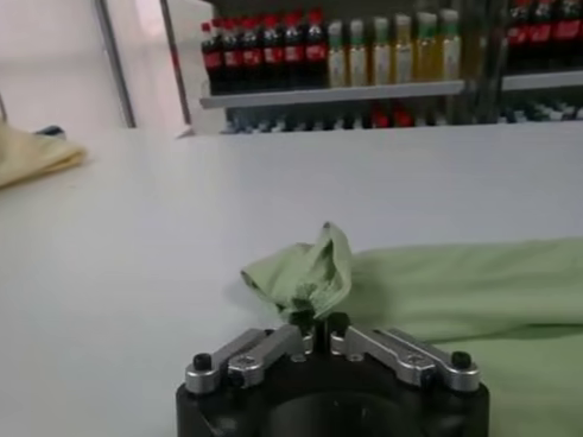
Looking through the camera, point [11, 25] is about 1.74 m away.
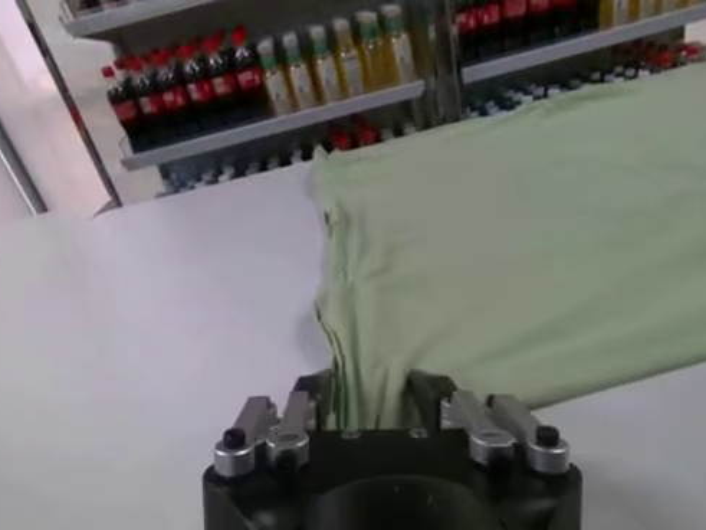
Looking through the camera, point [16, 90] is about 1.75 m away.
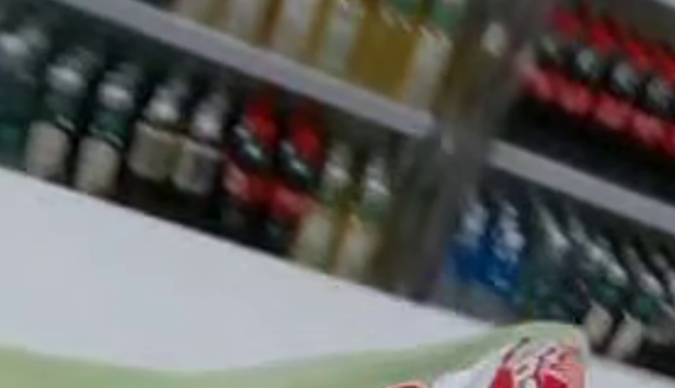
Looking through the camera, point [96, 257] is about 0.49 m away.
